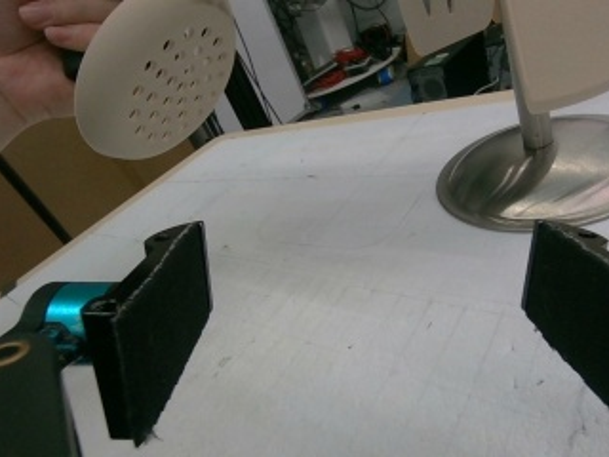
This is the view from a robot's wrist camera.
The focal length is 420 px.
Does the camera see the point at column 288, row 27 from a shorter distance than the point at column 265, row 115?
No.
Can you tell how far the point at column 583, row 149 is from the camera?
0.9 ft.
Which has the larger distance to the camera, the point at column 14, row 225 or the point at column 231, row 210?
The point at column 14, row 225.
Between the point at column 31, row 52 and the point at column 238, row 63, which is nearer the lens?
The point at column 31, row 52.
Based on this photo, what's the distance between the point at column 583, row 149 and the point at column 238, row 63?
4.6 ft.
how far is it the point at column 31, row 52 to the point at column 231, row 210
0.8 ft.
